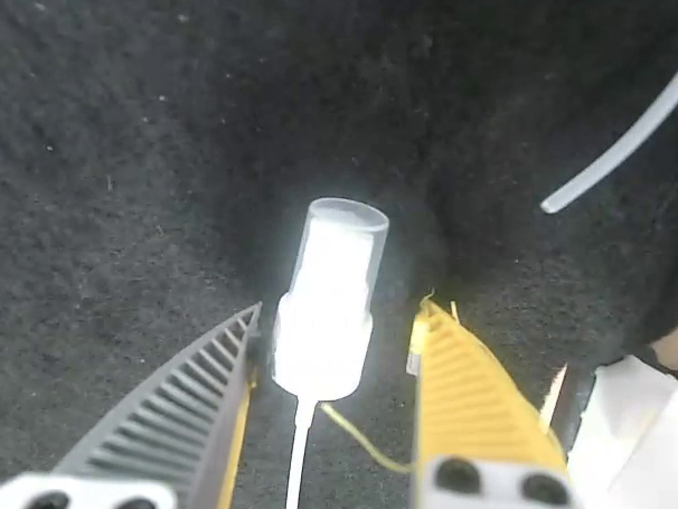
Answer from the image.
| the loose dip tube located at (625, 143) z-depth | 11.4 cm. |
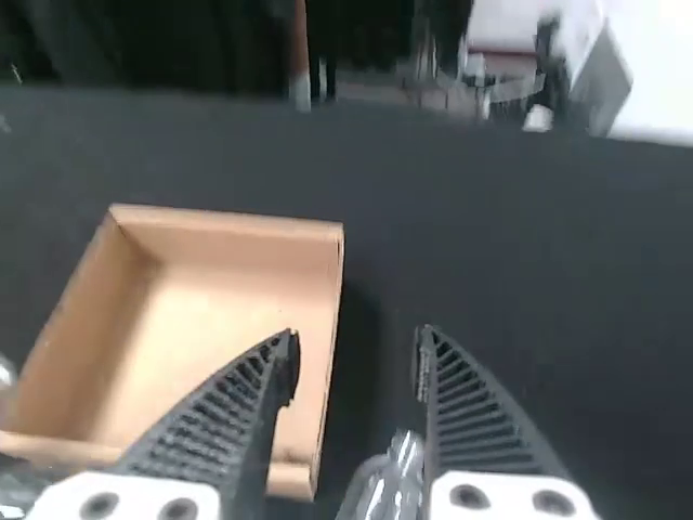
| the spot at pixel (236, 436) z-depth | 9.1 cm. |
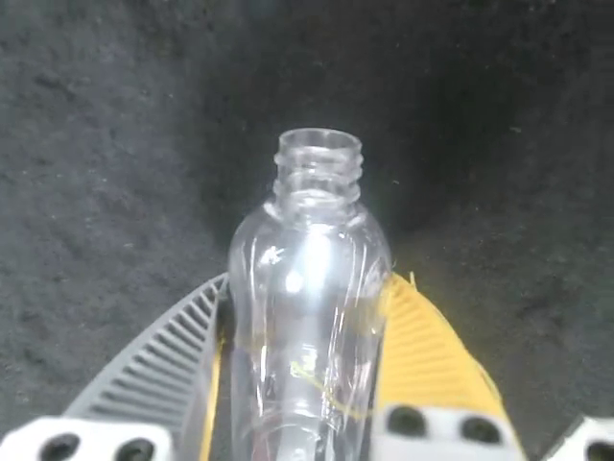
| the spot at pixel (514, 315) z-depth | 14.8 cm. |
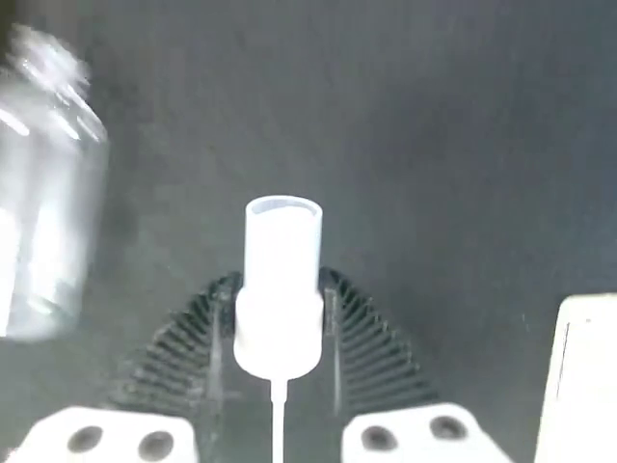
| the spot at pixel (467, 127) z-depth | 20.7 cm. |
